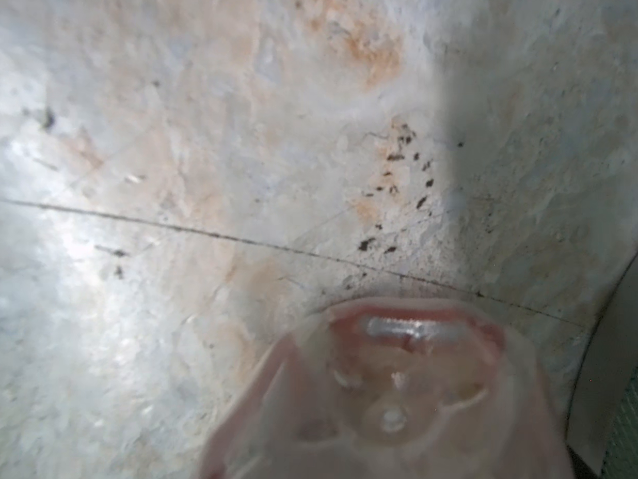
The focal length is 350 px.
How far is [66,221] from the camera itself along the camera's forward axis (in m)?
0.085

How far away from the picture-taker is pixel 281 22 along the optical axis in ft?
0.250

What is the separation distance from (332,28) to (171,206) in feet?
0.167

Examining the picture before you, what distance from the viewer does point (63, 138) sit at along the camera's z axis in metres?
0.080

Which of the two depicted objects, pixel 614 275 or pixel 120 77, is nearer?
pixel 120 77

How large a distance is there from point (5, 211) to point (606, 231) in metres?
0.153

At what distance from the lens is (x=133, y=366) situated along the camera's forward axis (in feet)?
0.311

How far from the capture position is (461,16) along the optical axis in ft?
0.253

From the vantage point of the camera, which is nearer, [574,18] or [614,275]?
[574,18]

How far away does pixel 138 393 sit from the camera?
9.7 cm

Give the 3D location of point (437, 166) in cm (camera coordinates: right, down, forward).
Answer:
(3.2, -1.8, 8.7)

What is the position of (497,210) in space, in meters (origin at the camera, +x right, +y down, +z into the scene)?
(0.051, -0.008, 0.091)

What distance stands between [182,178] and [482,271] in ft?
0.266

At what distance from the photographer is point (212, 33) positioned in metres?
0.076

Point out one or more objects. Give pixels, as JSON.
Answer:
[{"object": "red-labelled bottle", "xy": [386, 427]}]

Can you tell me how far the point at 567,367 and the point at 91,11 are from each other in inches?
6.08

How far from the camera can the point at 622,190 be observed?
0.092 metres
